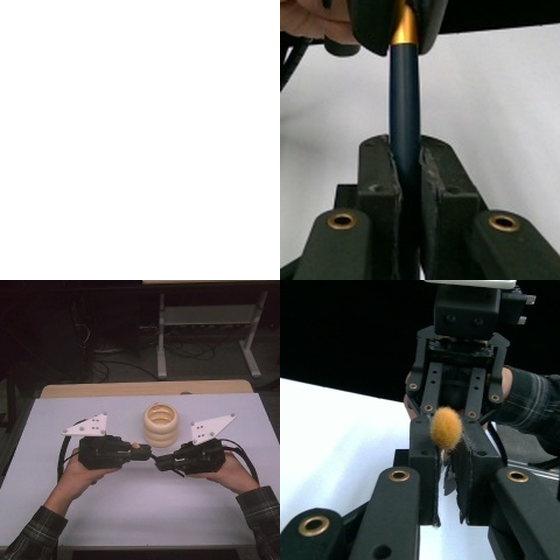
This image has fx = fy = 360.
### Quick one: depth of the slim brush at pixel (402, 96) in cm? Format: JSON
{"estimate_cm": 10.0}

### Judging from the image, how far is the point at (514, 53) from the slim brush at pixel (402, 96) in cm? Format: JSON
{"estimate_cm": 43.0}

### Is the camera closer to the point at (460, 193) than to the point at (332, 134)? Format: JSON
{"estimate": true}

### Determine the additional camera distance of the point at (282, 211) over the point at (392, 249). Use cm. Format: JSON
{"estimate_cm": 21.2}

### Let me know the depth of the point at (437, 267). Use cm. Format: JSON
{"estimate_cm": 8.1}

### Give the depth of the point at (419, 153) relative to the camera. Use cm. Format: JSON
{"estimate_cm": 9.8}

